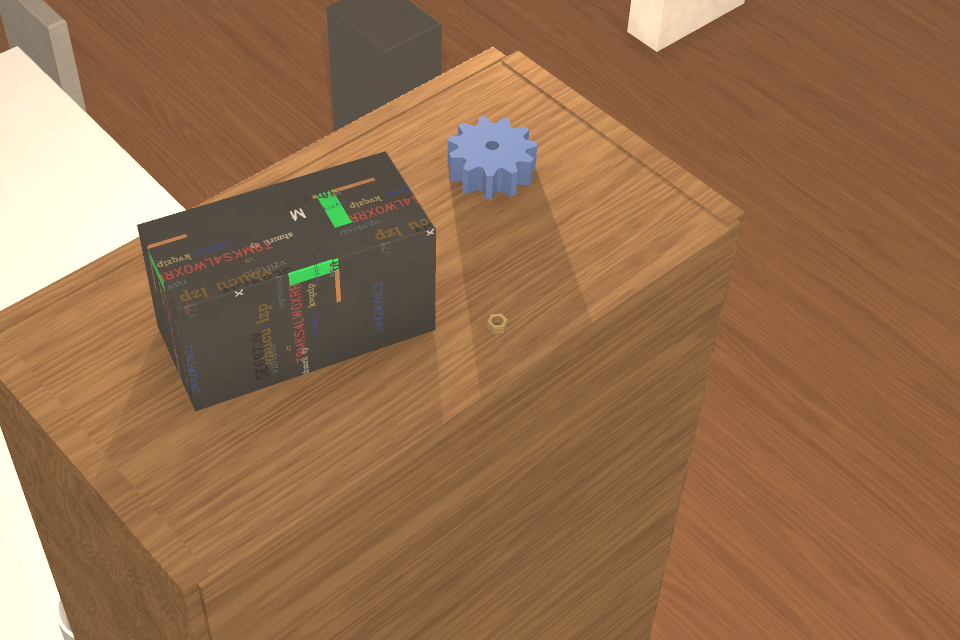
**Question:** How far do you reckon the box seen at (291, 278) is from the nut seen at (497, 319)? Use centimeters. No need to be exact. Don't use digits.
**Answer:** thirteen centimetres

**Question:** Which one is closer up, the box seen at (291, 278) or the gear seen at (491, 157)?
**Answer:** the box

**Question:** Looking at this photo, what's the depth of the spot at (126, 496)? Use centimeters. No need to be exact. Don't use digits.
**Answer:** seventy-two centimetres

**Question:** Depth order question: does the nut seen at (497, 319) come after the spot at (21, 520) going away from the camera?
**Answer:** nope

